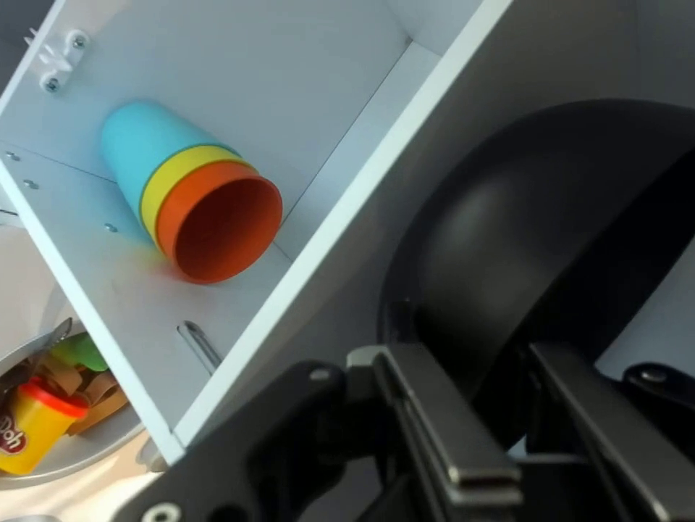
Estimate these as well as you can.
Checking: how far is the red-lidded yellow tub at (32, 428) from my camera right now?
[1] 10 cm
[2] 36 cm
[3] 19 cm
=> [2]
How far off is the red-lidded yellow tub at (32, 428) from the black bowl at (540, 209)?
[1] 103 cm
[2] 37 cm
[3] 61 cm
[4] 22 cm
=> [2]
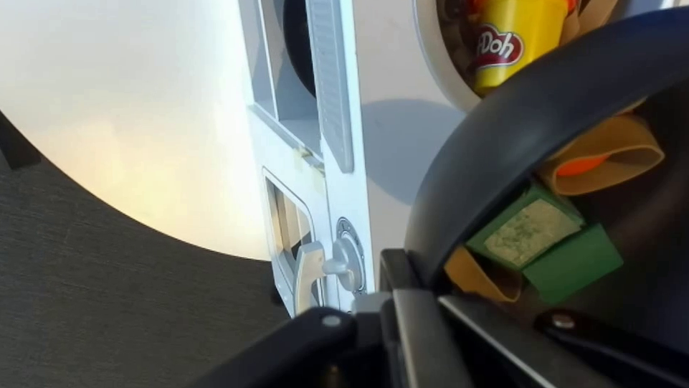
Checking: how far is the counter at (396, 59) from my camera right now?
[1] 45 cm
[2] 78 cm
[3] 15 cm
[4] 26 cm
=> [4]
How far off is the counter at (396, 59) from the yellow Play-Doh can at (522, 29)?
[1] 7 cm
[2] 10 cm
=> [1]
